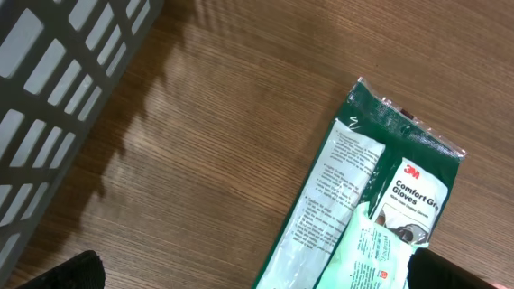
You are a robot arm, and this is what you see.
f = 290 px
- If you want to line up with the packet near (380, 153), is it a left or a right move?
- right
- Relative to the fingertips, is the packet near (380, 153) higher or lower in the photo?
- higher
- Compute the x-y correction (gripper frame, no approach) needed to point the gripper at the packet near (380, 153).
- 115 mm to the right; 38 mm down
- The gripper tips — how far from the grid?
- 134 mm
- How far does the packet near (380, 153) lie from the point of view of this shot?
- 270 mm
